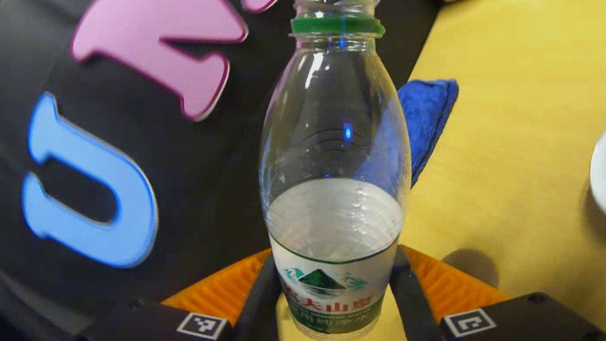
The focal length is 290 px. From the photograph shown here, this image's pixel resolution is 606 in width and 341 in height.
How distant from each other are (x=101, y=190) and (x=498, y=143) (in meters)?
0.60

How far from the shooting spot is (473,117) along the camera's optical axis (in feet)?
1.00

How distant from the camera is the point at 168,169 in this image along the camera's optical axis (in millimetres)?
447

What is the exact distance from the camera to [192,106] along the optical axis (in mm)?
421

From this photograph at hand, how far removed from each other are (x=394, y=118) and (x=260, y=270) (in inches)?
4.02

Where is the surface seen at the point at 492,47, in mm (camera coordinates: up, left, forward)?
(189, -268, 301)

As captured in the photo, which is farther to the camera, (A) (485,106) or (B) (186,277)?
(B) (186,277)

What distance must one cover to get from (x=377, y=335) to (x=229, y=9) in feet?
1.84

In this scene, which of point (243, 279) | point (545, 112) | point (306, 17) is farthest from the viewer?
point (545, 112)

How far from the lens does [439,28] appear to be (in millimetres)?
468

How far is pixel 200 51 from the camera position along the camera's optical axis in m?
0.39

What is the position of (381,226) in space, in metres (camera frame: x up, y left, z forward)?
(-0.024, -0.028, 0.102)

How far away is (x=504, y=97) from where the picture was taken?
0.853 ft

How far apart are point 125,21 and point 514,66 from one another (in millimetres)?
588

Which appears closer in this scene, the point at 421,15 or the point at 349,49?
the point at 349,49

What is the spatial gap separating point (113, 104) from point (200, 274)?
15.78 inches

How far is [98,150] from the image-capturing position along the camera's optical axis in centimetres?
39.9

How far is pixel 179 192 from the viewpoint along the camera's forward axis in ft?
1.53

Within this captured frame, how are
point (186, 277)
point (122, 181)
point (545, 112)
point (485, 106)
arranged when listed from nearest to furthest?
point (545, 112) → point (485, 106) → point (122, 181) → point (186, 277)

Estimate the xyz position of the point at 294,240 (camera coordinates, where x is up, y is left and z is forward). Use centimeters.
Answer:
(-3.1, 0.4, 10.8)

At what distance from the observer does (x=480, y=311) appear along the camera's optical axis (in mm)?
73

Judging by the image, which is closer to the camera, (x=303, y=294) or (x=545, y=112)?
(x=303, y=294)

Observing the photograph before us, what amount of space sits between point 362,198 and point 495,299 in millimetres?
74
